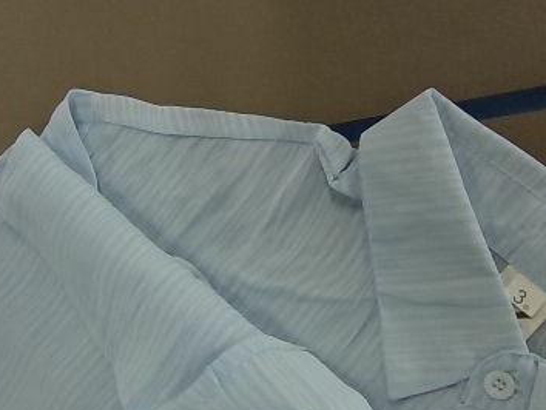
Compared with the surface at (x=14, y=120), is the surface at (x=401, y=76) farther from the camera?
No.

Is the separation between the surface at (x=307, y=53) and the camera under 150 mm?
No.

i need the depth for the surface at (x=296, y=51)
351 mm.

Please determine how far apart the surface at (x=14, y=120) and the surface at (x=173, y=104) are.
108 mm.

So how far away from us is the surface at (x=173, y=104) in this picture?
377 mm.

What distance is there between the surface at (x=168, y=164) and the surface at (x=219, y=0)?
89 mm.

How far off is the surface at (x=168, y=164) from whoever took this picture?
374 mm.

